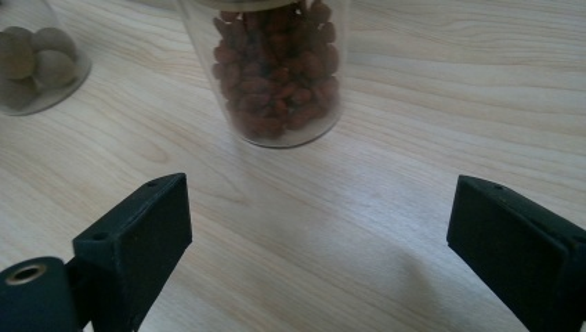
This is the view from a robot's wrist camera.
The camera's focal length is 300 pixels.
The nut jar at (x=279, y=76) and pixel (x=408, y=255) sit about 85 mm from each other.
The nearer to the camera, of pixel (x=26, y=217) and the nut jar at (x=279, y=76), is the nut jar at (x=279, y=76).
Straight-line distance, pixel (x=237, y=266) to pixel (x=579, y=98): 179 mm.
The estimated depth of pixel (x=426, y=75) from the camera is 163 mm.
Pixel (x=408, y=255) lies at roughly 117 mm from the camera.
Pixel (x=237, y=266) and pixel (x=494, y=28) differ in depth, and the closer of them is pixel (x=237, y=266).
